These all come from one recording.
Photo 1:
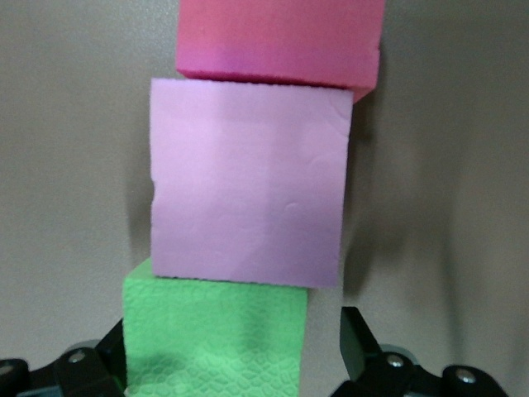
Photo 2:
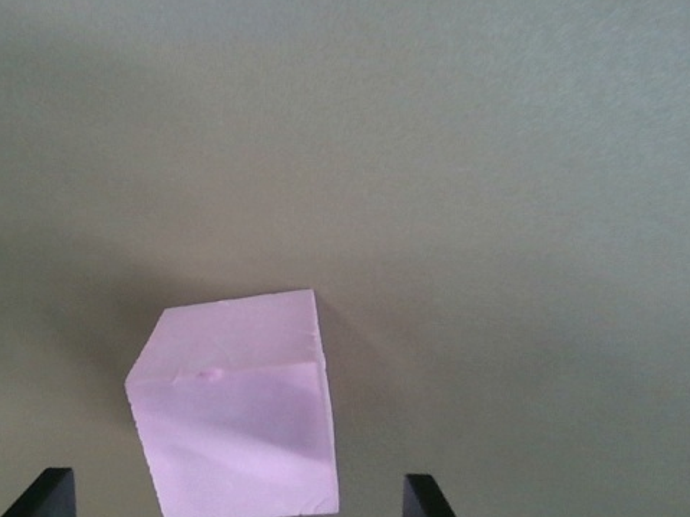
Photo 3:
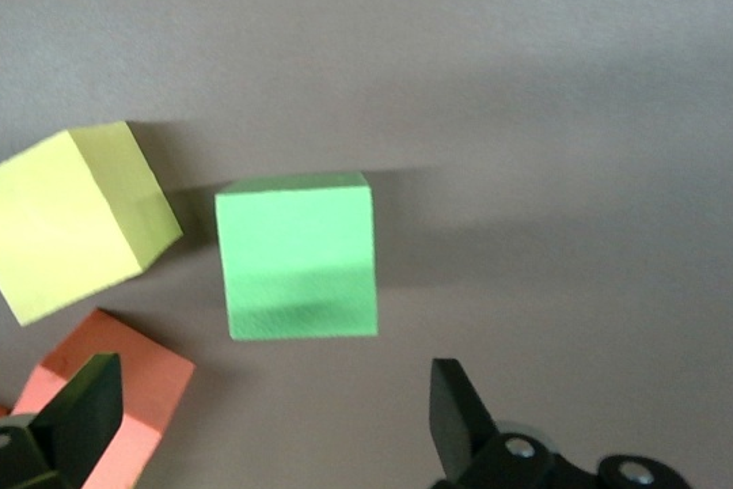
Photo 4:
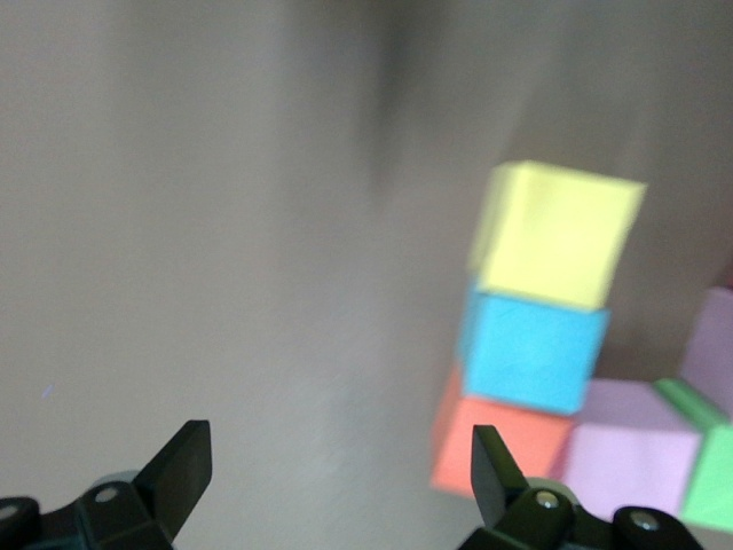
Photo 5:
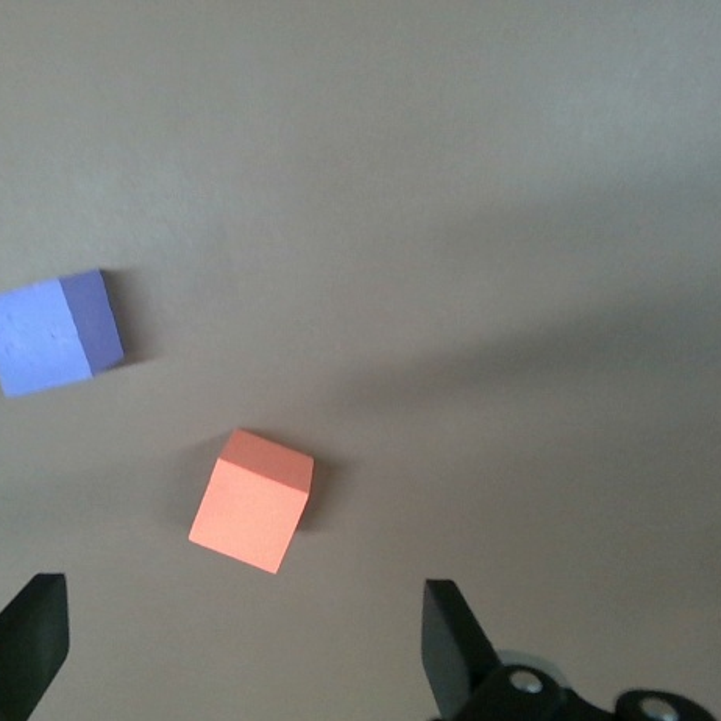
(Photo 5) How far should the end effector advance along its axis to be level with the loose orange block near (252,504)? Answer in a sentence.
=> In the gripper's forward direction, the gap from the tips to the loose orange block near (252,504) measures 0.202 m.
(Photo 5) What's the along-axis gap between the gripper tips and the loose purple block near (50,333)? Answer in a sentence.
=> The forward offset of the loose purple block near (50,333) from the gripper's fingertips along the tool axis is 0.199 m.
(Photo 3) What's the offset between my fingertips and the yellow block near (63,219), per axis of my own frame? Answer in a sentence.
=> I can touch the yellow block near (63,219) with my fingertips by moving 0.089 m to the left, 0.045 m up and 0.051 m forward.
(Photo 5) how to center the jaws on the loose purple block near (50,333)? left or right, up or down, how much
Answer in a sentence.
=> The in-plane displacement between the gripper axis and the loose purple block near (50,333) amounts to 0.128 m to the left and 0.073 m up.
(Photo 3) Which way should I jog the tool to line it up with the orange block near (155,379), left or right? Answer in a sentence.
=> To center on the orange block near (155,379), the arm must translate left.
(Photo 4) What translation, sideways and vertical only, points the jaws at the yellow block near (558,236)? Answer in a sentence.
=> You point straight at the yellow block near (558,236) after moving 0.100 m to the right and 0.078 m up.
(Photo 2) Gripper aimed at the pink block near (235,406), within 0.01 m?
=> No
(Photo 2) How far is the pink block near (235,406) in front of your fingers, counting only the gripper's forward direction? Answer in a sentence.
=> Along the tool axis, the pink block near (235,406) sits beyond the tool tip by 0.007 m.
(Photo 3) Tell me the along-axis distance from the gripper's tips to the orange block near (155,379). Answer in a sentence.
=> The remaining forward travel before the fingers are even with the orange block near (155,379) is 0.092 m.
